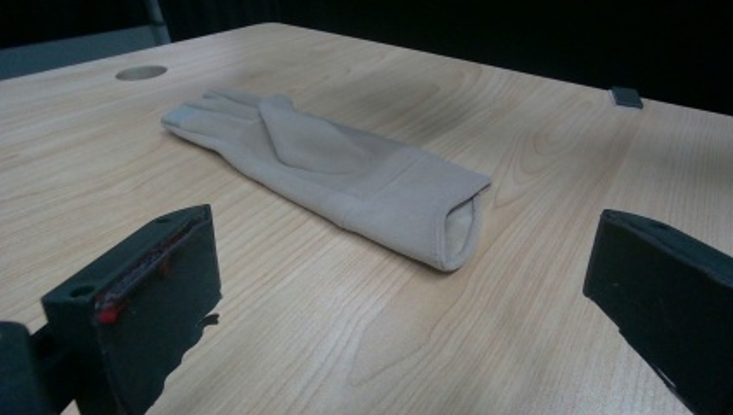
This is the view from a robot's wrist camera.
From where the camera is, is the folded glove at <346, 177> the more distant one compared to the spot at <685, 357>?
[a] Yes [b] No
a
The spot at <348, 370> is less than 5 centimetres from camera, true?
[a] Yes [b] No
b
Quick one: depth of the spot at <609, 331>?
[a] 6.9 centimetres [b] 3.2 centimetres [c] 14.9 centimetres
c
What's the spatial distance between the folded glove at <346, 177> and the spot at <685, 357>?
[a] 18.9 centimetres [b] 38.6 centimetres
a
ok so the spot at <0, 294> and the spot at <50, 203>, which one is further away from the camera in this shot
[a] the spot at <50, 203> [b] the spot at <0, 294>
a
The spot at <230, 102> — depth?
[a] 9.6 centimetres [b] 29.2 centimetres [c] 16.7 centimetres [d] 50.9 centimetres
b
